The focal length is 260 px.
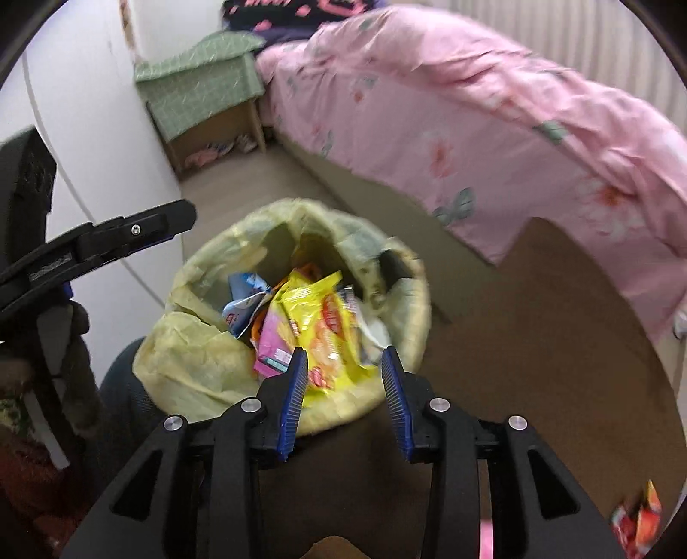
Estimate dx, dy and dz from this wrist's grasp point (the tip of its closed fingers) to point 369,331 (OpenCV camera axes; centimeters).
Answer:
(2.0, -0.1, 9.0)

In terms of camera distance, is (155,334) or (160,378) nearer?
(160,378)

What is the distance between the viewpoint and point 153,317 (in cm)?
52.6

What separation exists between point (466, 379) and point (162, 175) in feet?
4.620

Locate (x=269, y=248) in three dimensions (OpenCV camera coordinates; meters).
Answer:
(-0.078, -0.043, 0.272)

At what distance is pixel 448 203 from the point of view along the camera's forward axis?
47.3 centimetres

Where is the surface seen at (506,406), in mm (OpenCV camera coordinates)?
(105, 75, 136)

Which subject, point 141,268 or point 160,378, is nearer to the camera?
point 160,378

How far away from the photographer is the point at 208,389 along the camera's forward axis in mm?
175

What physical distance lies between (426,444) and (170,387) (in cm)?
18.4

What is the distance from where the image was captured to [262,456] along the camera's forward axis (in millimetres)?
62

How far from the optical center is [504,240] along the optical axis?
0.387m

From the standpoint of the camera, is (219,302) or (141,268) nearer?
(219,302)

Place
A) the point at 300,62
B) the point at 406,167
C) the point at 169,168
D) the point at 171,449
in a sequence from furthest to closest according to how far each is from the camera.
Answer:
the point at 169,168 > the point at 300,62 > the point at 406,167 > the point at 171,449

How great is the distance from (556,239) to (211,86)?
1515 millimetres

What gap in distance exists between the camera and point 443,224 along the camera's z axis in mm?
512

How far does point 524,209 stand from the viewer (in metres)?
0.324

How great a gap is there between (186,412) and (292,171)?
4.263 feet

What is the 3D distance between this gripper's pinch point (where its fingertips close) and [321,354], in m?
0.098

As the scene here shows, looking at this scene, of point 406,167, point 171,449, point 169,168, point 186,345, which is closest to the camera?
point 171,449

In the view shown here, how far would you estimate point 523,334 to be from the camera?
0.162 metres

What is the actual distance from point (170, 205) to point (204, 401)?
0.133 m

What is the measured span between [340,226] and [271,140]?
1.572 metres

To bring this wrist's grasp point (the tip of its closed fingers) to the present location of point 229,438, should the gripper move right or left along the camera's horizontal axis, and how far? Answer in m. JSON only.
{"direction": "left", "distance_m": 0.032}

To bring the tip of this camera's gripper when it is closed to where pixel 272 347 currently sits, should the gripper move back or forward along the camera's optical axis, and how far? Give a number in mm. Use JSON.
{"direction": "forward", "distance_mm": 97}

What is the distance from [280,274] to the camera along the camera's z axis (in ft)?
0.986

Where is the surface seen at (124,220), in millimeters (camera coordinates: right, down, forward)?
(-113, -35, 98)
